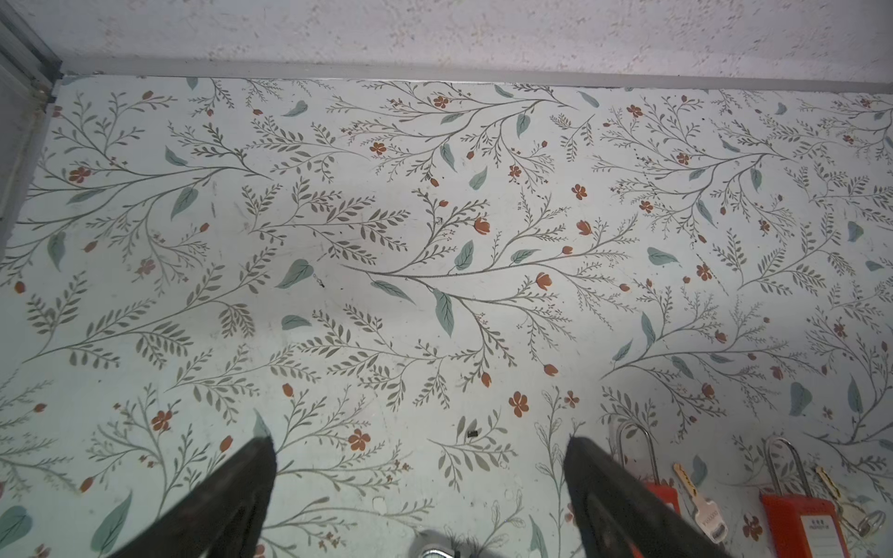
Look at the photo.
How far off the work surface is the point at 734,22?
3.9 centimetres
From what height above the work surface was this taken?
25.9 centimetres
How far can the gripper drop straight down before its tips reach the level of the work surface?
15.4 centimetres
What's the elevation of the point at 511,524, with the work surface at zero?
0.0 centimetres
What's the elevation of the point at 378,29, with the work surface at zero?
1.8 centimetres
